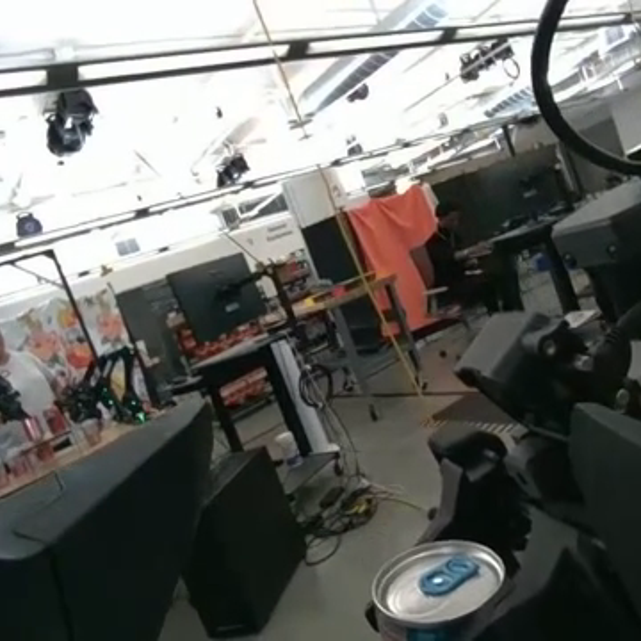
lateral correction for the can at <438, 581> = Right.
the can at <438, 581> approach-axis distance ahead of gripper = 77mm.
